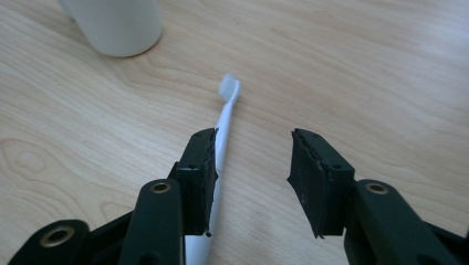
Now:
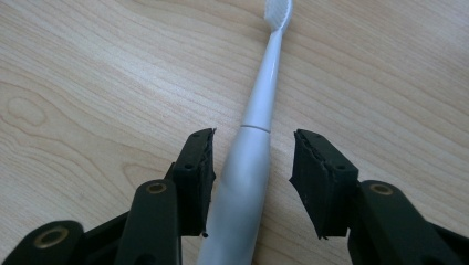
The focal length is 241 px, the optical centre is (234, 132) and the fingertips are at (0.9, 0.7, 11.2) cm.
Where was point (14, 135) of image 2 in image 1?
[16, 180]
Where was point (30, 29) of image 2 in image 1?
[49, 103]
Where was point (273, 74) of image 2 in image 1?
[226, 131]
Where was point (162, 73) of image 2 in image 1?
[143, 133]
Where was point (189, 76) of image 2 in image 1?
[164, 135]
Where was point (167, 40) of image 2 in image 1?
[150, 110]
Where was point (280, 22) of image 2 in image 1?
[230, 96]
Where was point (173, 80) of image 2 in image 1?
[151, 138]
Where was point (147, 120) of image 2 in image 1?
[127, 168]
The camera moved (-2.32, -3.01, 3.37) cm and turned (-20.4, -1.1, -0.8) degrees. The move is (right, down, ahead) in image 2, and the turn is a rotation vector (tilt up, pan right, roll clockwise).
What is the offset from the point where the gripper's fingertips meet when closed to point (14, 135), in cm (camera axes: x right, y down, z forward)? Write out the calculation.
In image 1: (16, 180)
Lens distortion: small
With the camera's turn undone = (16, 180) rotated by (20.4, 1.1, 0.8) degrees = (25, 90)
Shift in y = 90 - 135 = -45 px
Pixels from centre = 90 - 132 = -42 px
Depth = (focal length * move down - pixels from centre * move ahead) / shift = (241 * (-3.01) - (-42) * 3.37) / (-45) = (-725.41 - (-141.54)) / (-45) = -583.87 / (-45) = 13.0 cm
Right of the camera = (x - centre x) * depth / focal length = (14 - 234) * 13.0 / 241 = -11.9 cm
Down from the camera = (y - centre y) * depth / focal length = (135 - 132) * 13.0 / 241 = 0.2 cm
From the fingertips = (right, down, depth) - fingertips = (-11.9, 0.2, 13.0) - (0.9, 0.7, 11.2) = (-12.8, -0.5, 1.8) cm
Between the fingers? no
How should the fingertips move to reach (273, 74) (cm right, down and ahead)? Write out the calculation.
In image 1: (226, 131)
Lens distortion: small
With the camera's turn undone = (226, 131) rotated by (20.4, 1.1, 0.8) degrees = (231, 41)
Shift in x = 231 - 273 = -42 px
Pixels from centre = 231 - 234 = -3 px
Depth = (focal length * move right - pixels from centre * move ahead) / shift = (241 * (-2.32) - (-3) * 3.37) / (-42) = (-559.12 - (-10.11)) / (-42) = -549.01 / (-42) = 13.1 cm
Right of the camera = (x - centre x) * depth / focal length = (273 - 234) * 13.1 / 241 = 2.1 cm
Down from the camera = (y - centre y) * depth / focal length = (74 - 132) * 13.1 / 241 = -3.2 cm
From the fingertips = (right, down, depth) - fingertips = (2.1, -3.2, 13.1) - (0.9, 0.7, 11.2) = (1.2, -3.9, 1.9) cm
Between the fingers? no
